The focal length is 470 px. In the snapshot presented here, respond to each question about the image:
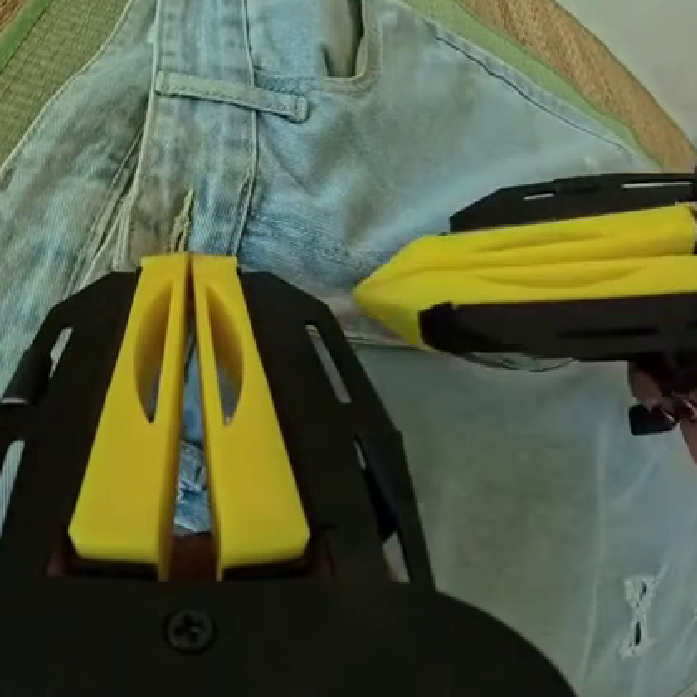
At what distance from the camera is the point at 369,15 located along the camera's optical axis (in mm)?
247

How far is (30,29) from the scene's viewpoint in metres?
0.15

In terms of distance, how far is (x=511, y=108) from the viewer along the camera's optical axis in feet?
1.12

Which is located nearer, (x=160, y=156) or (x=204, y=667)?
(x=204, y=667)

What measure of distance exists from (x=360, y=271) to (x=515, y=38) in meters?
0.43

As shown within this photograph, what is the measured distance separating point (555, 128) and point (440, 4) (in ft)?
0.51

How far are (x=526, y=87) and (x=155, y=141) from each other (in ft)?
1.18

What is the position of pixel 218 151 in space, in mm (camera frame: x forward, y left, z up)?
(170, 49, 78)

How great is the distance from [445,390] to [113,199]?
163 mm

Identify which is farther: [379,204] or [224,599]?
[379,204]

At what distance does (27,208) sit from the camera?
133 millimetres

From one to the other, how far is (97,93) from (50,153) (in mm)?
36

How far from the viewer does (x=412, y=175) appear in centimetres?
23.8

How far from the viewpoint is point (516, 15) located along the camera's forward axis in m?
0.48

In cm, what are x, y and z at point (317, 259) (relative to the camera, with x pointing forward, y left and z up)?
(18.7, 1.2, 3.5)

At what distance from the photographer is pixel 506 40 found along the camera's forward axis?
423 millimetres

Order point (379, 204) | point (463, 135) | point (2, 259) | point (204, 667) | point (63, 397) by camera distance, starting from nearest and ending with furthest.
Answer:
point (204, 667) < point (63, 397) < point (2, 259) < point (379, 204) < point (463, 135)

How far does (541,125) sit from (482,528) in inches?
12.64

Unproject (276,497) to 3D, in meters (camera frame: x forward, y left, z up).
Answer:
(0.071, 0.010, -0.023)

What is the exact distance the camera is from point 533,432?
24.3 cm

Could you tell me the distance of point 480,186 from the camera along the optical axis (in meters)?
0.27

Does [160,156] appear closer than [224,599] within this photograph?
No

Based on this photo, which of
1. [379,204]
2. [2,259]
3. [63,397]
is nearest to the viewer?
[63,397]
